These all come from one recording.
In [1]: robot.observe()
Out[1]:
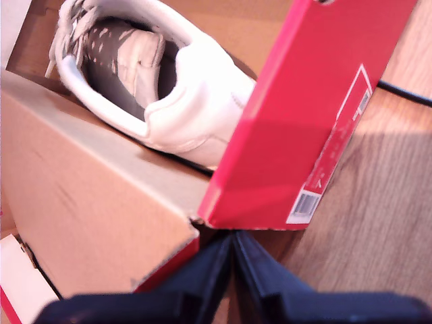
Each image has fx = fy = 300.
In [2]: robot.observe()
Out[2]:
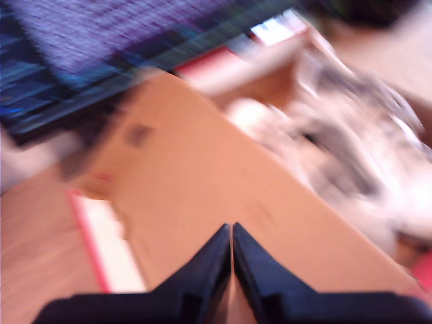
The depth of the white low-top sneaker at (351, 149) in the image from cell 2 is 31.4 centimeters.
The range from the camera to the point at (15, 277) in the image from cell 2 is 39.2 centimeters.
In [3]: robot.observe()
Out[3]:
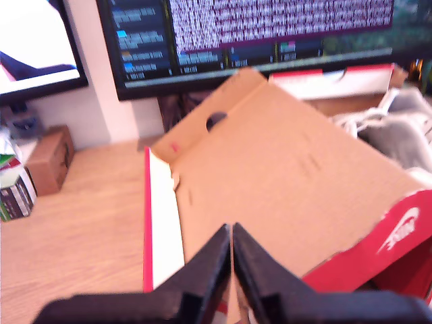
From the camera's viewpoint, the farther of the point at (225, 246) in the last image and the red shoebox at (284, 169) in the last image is the red shoebox at (284, 169) in the last image.
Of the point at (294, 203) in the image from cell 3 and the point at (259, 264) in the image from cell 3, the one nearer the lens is the point at (259, 264) in the image from cell 3.
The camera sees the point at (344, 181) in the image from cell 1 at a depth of 18.3 centimeters.
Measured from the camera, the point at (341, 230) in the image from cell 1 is 18.2 centimeters away.
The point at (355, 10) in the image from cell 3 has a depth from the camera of 47.8 centimeters.
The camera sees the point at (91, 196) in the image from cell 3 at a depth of 44.4 centimeters.
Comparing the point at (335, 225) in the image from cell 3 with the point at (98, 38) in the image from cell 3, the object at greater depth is the point at (98, 38) in the image from cell 3.
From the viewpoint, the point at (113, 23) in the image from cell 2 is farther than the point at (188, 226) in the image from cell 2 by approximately 5.3 centimeters.
